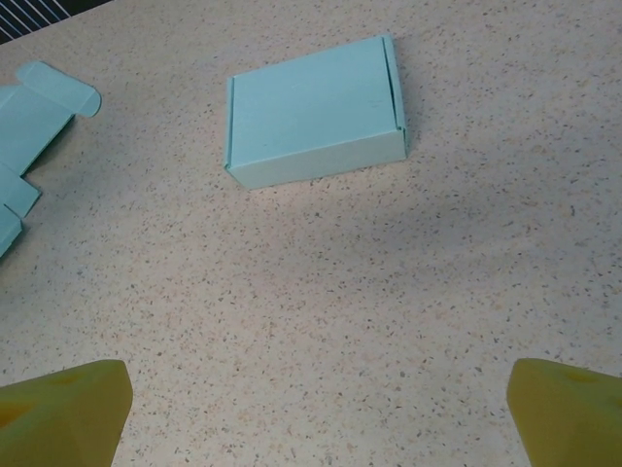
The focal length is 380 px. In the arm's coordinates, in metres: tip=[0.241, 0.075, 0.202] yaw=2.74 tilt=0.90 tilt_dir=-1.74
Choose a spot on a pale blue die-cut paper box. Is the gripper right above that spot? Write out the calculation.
Pale blue die-cut paper box: pixel (321, 114)
Going straight down, the gripper lands at: (396, 392)
Error right in the picture ≈ -0.038 m
Error up in the picture ≈ 0.211 m
Picture right, in the arm's axes = (cos(yaw), sin(yaw)) = (cos(2.74), sin(2.74)) = (-0.920, 0.391)
Picture up, in the arm's axes = (-sin(yaw), cos(yaw)) = (-0.391, -0.920)
Move = error right · picture right + error up · picture up = -0.038 · (-0.920, 0.391) + 0.211 · (-0.391, -0.920) = (-0.048, -0.209) m
Goal = tip + move = (0.241, 0.075) + (-0.048, -0.209) = (0.193, -0.134) m
Length of the move = √((-0.048)² + (-0.209)²) = 0.214 m
Lined up (within 0.02 m)? 0.214 ≥ 0.02, so no
